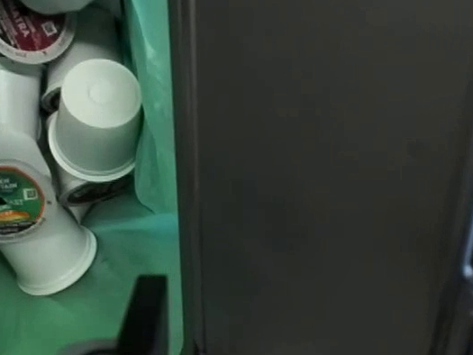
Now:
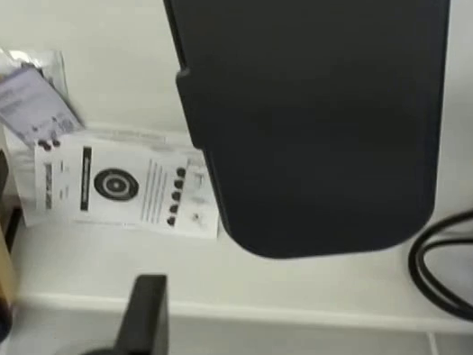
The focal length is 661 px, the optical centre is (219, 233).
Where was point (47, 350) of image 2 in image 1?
out of view
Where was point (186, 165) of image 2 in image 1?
out of view
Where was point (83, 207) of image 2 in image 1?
out of view
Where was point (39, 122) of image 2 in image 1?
out of view
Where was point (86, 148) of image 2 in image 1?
out of view
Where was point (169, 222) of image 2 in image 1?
out of view
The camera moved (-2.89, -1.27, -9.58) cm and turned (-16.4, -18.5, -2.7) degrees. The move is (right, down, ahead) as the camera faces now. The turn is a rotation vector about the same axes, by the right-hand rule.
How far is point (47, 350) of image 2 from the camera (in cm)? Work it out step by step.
Same point in image 1: out of view, so can't triangulate
Estimated depth ~ 62.7 cm
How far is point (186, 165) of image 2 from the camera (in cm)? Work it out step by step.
Same point in image 1: out of view, so can't triangulate
Estimated depth ~ 63.0 cm
